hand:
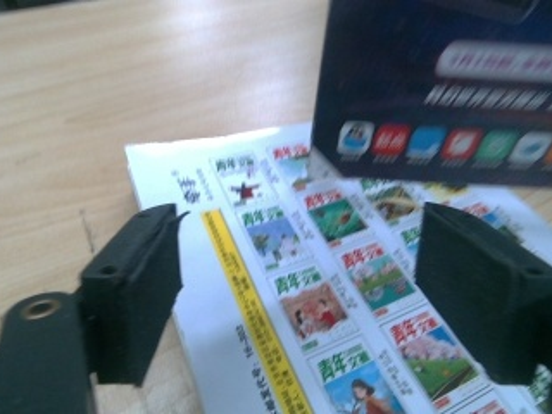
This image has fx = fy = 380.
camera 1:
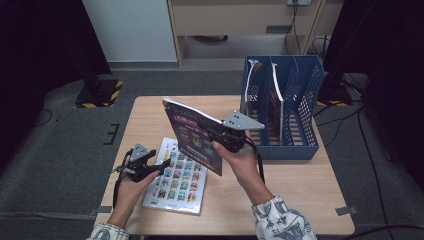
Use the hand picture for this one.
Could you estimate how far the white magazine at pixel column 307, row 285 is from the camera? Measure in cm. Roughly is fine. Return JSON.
{"answer_cm": 16}
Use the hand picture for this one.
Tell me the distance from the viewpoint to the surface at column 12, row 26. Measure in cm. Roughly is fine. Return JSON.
{"answer_cm": 31}
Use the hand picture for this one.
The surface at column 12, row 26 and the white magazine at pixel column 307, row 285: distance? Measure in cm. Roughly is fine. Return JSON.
{"answer_cm": 34}
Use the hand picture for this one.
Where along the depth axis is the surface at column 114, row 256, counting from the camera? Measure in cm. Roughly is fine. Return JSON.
{"answer_cm": 7}
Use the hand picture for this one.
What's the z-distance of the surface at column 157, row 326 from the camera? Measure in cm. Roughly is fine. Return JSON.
{"answer_cm": 8}
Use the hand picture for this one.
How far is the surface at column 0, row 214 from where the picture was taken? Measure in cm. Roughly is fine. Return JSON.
{"answer_cm": 19}
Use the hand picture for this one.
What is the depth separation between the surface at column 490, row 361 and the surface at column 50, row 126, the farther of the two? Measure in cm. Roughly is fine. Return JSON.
{"answer_cm": 16}
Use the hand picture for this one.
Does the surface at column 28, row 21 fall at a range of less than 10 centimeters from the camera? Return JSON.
{"answer": false}
